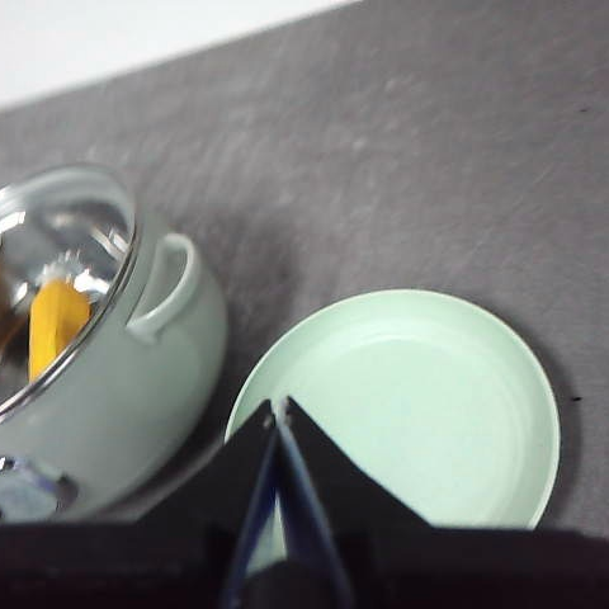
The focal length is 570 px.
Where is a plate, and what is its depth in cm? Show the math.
Position in the image: (423, 386)
Edge pixels: (279, 340), (557, 458)
Size in the image = sqrt((557 - 279)^2 + (458 - 340)^2) = 302 px
Actual size ≈ 19.0 cm
Depth = focal length * actual size / size in the image = 570 * 19.0 / 302 = 35.9 cm
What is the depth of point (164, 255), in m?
0.37
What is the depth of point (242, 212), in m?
0.56
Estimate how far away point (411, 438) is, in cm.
34.8
